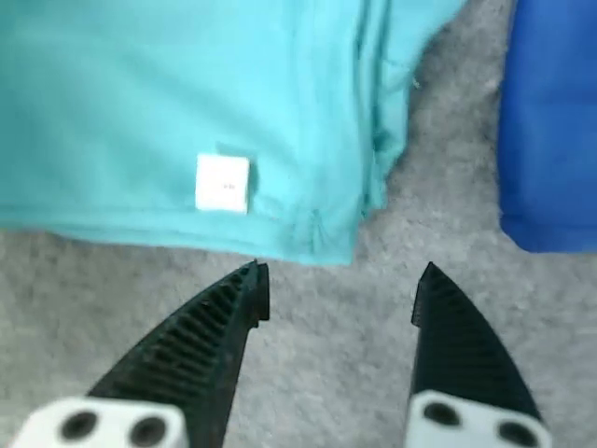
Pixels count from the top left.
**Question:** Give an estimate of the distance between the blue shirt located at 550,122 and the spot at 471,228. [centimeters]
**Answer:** Approximately 4.6 cm.

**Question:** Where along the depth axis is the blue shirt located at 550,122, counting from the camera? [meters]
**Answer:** Approximately 0.121 m.

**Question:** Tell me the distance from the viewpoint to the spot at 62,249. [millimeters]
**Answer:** Approximately 170 mm.

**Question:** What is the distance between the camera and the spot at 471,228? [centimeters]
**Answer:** Approximately 15.4 cm.

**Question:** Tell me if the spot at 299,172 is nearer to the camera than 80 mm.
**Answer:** No.

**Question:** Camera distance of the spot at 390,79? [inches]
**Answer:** Approximately 4.6 in.

